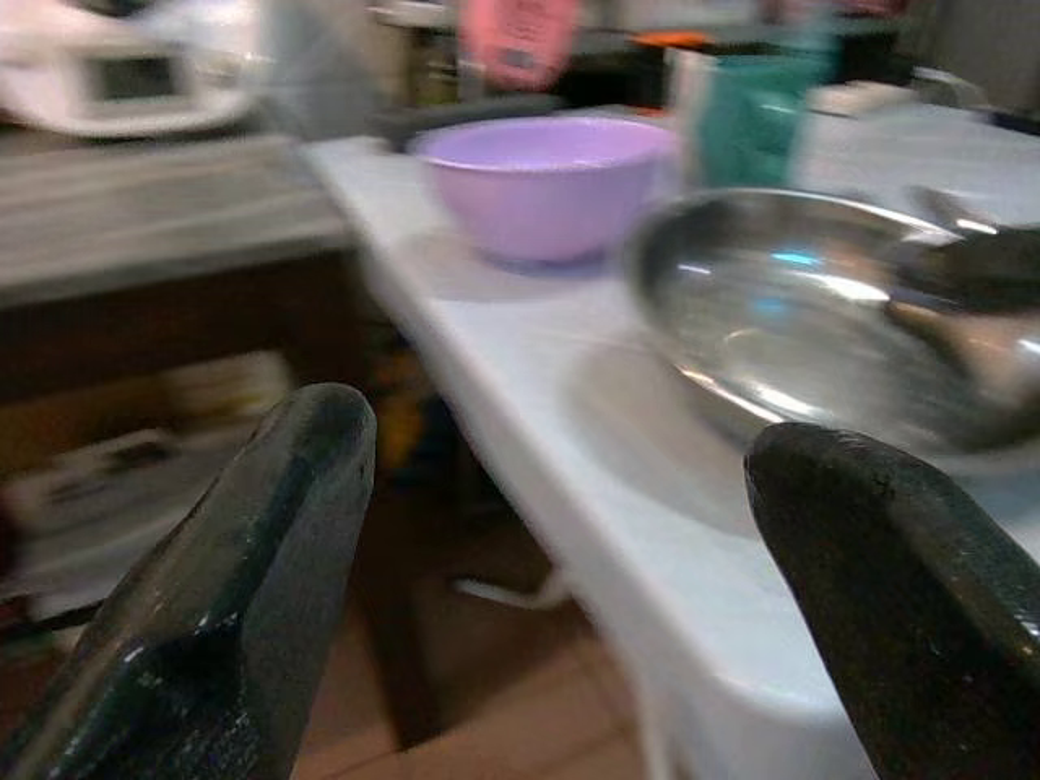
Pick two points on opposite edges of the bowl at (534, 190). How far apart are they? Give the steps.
Physical size ≈ 11.4 cm
Endpoints: (436, 190), (654, 190)
Size in pixels = 654 - 436 = 218 px
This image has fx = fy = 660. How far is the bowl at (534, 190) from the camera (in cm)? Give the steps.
Depth = focal length · physical size / size in pixels = 660 · 11.4 / 218 = 34.5 cm
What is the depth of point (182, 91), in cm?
72.5
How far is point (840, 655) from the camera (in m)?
0.079
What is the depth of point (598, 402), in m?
0.252
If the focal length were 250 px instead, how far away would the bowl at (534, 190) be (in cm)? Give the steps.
Depth = focal length · physical size / size in pixels = 250 · 11.4 / 218 = 13.1 cm
